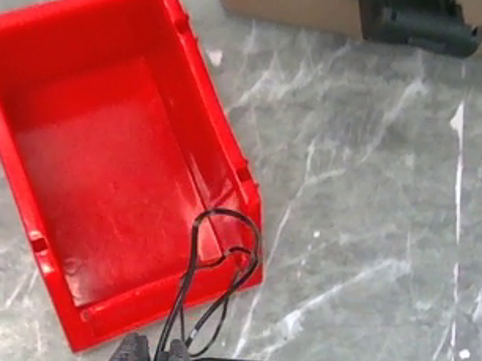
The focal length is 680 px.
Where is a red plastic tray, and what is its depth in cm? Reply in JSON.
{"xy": [122, 156], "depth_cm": 43.3}
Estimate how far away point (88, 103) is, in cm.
43.4
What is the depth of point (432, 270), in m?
0.458
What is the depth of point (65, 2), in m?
0.360
